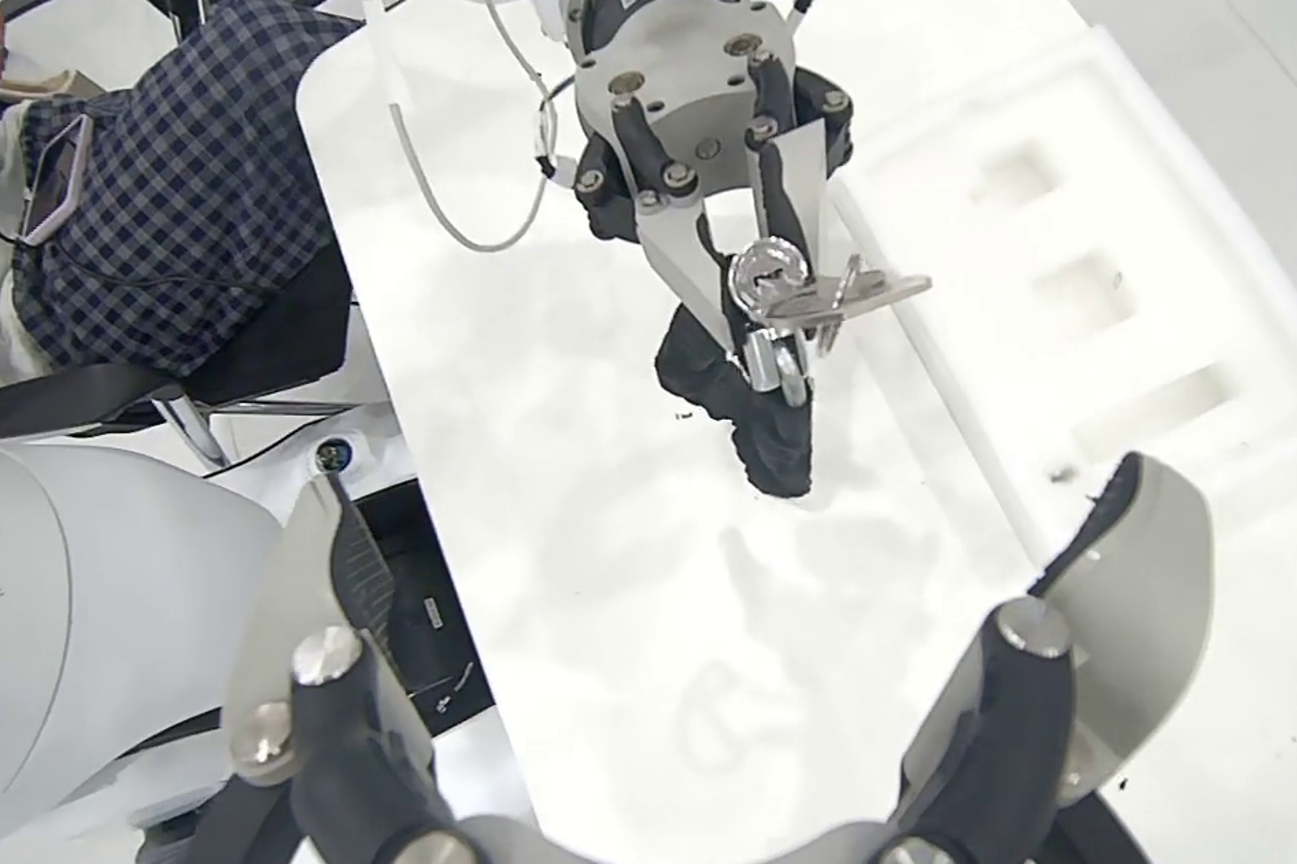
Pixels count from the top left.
### Could you tell me whether the white foam tray would fit into a gap 9 centimetres wide?
[1] No
[2] Yes
1

